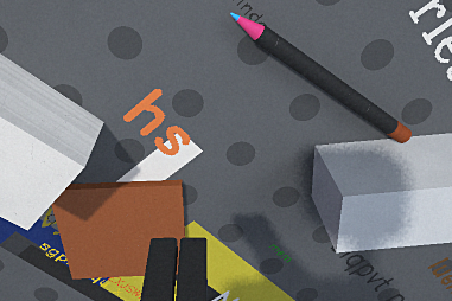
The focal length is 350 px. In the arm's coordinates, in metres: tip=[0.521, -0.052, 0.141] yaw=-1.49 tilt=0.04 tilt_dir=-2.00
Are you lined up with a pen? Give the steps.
Pen: at (323, 78)
Where the gripper would land: (183, 124)
Error right in the image ≈ 0.070 m
Error up in the image ≈ 0.028 m
Image right, in the arm's axes = (cos(yaw), sin(yaw)) = (cos(-1.49), sin(-1.49)) = (0.081, -0.997)
Image up, in the arm's axes = (-sin(yaw), cos(yaw)) = (0.997, 0.081)
Move = error right · image right + error up · image up = 0.070 · (0.081, -0.997) + 0.028 · (0.997, 0.081) = (0.034, -0.068) m
Goal = tip + move = (0.521, -0.052) + (0.034, -0.068) = (0.555, -0.120) m
Distance to move = √(0.034² + (-0.068)²) = 0.076 m
Lined up (within 0.02 m)? 0.076 ≥ 0.02, so no
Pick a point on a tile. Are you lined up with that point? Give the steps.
Tile: at (116, 224)
Where the gripper would land: (183, 124)
Error right in the image ≈ -0.044 m
Error up in the image ≈ -0.068 m
Image right, in the arm's axes = (cos(yaw), sin(yaw)) = (cos(-1.49), sin(-1.49)) = (0.081, -0.997)
Image up, in the arm's axes = (-sin(yaw), cos(yaw)) = (0.997, 0.081)
Move = error right · image right + error up · image up = -0.044 · (0.081, -0.997) + (-0.068) · (0.997, 0.081) = (-0.071, 0.038) m
Goal = tip + move = (0.521, -0.052) + (-0.071, 0.038) = (0.450, -0.014) m
Distance to move = √((-0.071)² + 0.038²) = 0.081 m
Lined up (within 0.02 m)? 0.081 ≥ 0.02, so no
